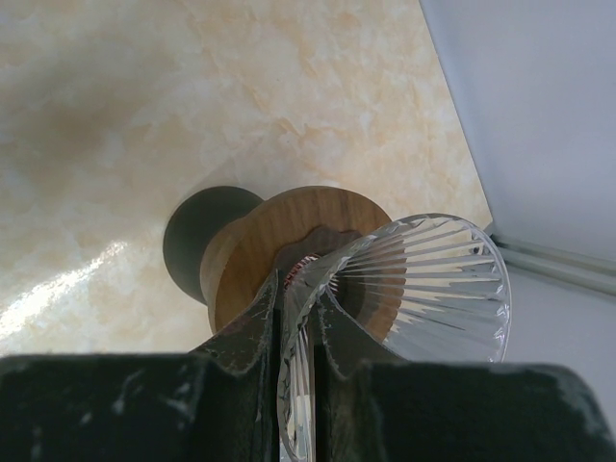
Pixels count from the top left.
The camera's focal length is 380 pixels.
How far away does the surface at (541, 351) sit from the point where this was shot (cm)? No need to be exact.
Approx. 37cm.
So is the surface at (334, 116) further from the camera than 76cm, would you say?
Nope.
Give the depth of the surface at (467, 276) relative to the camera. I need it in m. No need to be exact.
Approx. 0.19m.
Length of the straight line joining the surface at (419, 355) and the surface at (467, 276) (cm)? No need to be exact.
Approx. 5cm.
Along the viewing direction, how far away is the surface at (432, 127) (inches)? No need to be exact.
Approx. 15in.
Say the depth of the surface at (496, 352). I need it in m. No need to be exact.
Approx. 0.19m.
